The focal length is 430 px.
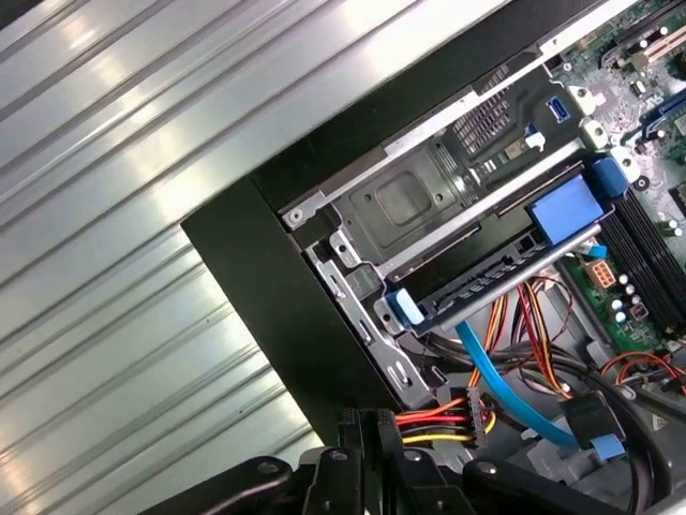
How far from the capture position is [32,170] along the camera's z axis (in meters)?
0.354

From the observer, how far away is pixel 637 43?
314 mm

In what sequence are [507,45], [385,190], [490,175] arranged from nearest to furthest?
1. [507,45]
2. [490,175]
3. [385,190]

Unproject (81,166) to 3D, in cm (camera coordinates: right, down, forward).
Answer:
(-22.0, -8.1, 35.3)

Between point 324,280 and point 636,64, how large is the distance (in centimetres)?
31.1

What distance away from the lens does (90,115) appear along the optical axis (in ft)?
1.150

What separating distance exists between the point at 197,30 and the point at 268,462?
0.357 m

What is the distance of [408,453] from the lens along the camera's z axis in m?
0.113

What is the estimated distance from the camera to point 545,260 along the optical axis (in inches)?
7.74

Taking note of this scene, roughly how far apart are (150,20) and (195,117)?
0.088 m

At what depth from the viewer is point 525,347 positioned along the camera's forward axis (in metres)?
0.290

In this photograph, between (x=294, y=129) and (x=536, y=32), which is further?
(x=294, y=129)

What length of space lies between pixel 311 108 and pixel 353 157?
197 millimetres

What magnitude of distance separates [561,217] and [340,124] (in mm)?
105

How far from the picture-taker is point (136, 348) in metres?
0.356

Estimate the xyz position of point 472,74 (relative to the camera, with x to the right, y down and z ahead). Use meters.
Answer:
(0.052, -0.076, 0.170)

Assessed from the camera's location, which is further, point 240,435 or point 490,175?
point 240,435

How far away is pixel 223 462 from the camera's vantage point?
1.163ft

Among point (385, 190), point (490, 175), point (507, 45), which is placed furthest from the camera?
point (385, 190)

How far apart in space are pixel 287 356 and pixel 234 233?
0.182 ft

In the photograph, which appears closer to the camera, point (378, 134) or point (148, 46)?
point (378, 134)

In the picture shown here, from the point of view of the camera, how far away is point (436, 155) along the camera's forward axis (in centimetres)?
34.0

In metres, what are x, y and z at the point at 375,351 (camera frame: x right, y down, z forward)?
(0.014, 0.037, 0.178)
